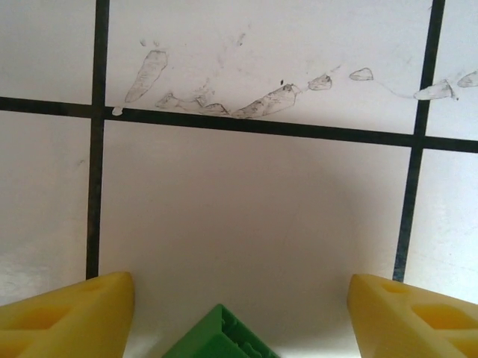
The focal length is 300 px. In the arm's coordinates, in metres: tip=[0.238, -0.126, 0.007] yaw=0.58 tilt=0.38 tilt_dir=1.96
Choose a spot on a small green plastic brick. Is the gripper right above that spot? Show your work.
Small green plastic brick: at (220, 337)
Where the gripper would land: (241, 285)
Gap right in the image ≈ -0.007 m
Gap up in the image ≈ -0.009 m
Image right, in the arm's axes = (cos(yaw), sin(yaw)) = (cos(0.58), sin(0.58)) = (0.836, 0.548)
Image up, in the arm's axes = (-sin(yaw), cos(yaw)) = (-0.548, 0.836)
Move = gap right × image right + gap up × image up = -0.007 × (0.836, 0.548) + (-0.009) × (-0.548, 0.836) = (-0.001, -0.011) m
Goal = tip + move = (0.238, -0.126) + (-0.001, -0.011) = (0.237, -0.137) m
Distance to move = √((-0.001)² + (-0.011)²) = 0.011 m
Lined up (within 0.02 m)? 0.011 < 0.02, so yes
